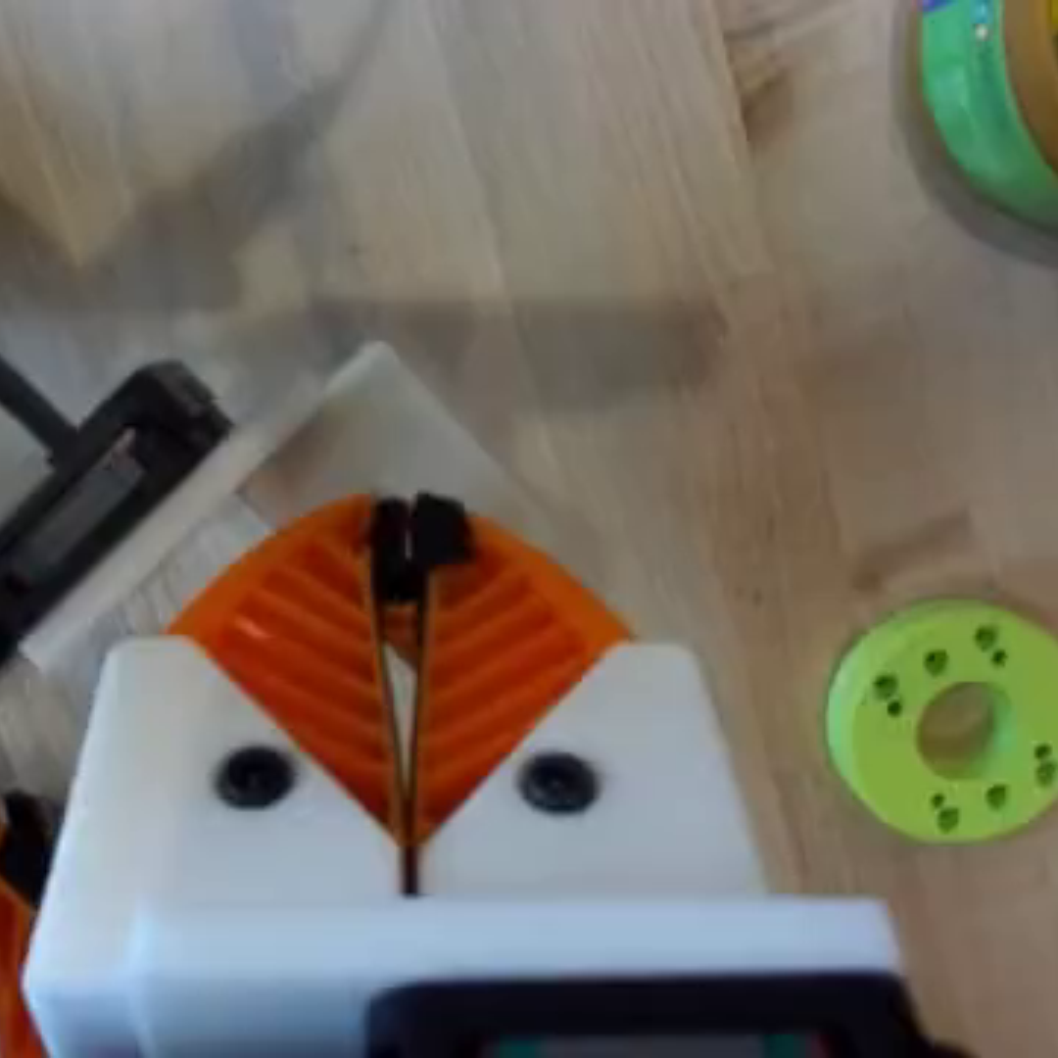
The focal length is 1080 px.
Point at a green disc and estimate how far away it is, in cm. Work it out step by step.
Position in the image: (953, 692)
Edges: (956, 601), (956, 841)
Size in pixels = 841 - 601 = 240 px
Real size ≈ 8.7 cm
Depth = focal length * real size / size in pixels = 1080 * 8.7 / 240 = 39.1 cm
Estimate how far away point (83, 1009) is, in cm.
10.4
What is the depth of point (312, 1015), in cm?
10.2
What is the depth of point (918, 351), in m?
0.38
